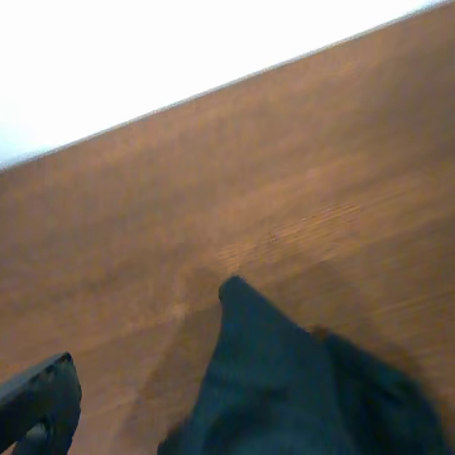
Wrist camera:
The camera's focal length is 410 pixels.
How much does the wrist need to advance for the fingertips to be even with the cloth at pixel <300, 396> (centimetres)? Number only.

8.3

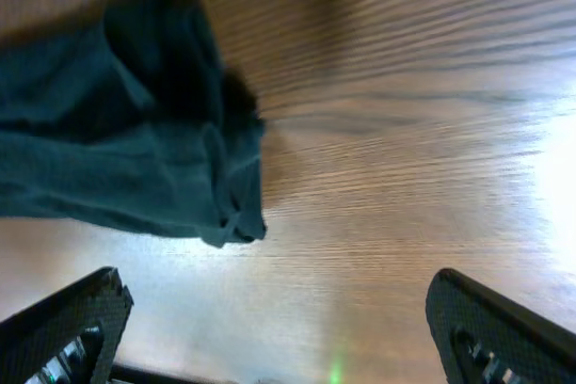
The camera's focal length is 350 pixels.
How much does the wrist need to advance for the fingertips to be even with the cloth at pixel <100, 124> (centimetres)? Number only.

11.1

